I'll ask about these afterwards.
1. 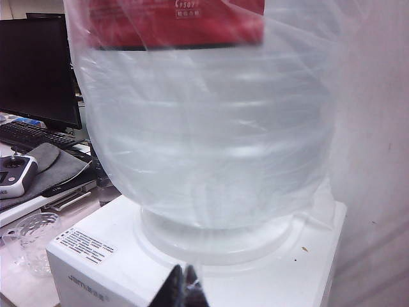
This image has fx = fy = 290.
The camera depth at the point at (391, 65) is 0.35 m.
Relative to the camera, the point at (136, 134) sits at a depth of 0.23 m.
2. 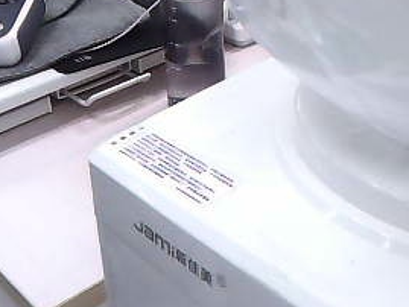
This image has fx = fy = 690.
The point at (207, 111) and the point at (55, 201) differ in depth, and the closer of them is the point at (207, 111).
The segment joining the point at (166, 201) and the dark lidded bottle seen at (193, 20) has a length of 0.44 m.
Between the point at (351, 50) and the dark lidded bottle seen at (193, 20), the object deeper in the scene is the dark lidded bottle seen at (193, 20).
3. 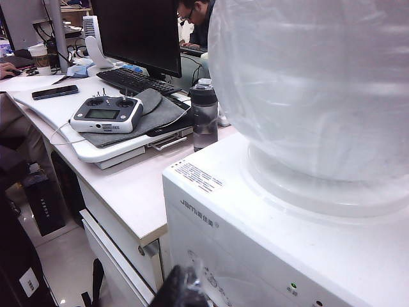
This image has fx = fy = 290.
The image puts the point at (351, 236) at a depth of 0.27 m.
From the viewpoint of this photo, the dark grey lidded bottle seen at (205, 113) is 0.75 m away.
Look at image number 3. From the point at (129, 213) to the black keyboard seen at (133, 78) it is 0.74 m.
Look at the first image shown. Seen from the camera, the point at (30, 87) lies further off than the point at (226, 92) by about 0.80 m.
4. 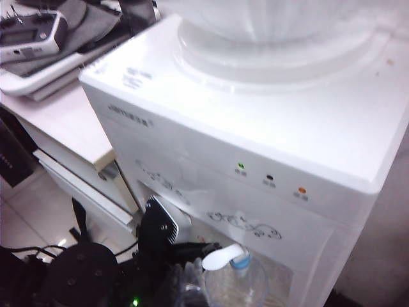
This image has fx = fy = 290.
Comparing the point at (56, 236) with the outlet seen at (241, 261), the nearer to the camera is the outlet seen at (241, 261).
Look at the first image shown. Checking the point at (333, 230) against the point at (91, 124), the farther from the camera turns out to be the point at (333, 230).
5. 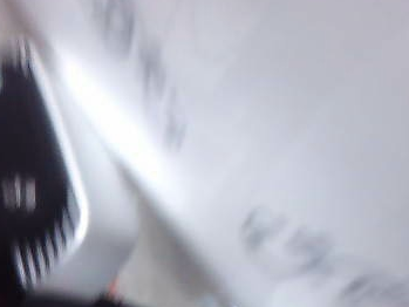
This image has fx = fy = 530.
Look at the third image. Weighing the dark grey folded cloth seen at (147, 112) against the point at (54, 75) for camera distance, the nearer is the dark grey folded cloth seen at (147, 112).
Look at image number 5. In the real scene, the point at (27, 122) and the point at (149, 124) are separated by 0.03 m, point to point.
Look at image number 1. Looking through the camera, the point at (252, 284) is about 0.28 m away.
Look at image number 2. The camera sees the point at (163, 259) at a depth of 0.34 m.
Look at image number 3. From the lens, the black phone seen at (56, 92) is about 1.14 m away.
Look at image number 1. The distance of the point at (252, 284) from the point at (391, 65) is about 0.30 m.
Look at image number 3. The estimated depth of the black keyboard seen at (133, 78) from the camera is 1.20 m.
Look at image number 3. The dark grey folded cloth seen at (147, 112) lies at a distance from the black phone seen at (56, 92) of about 0.49 m.
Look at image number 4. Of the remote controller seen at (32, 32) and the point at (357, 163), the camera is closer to the point at (357, 163).
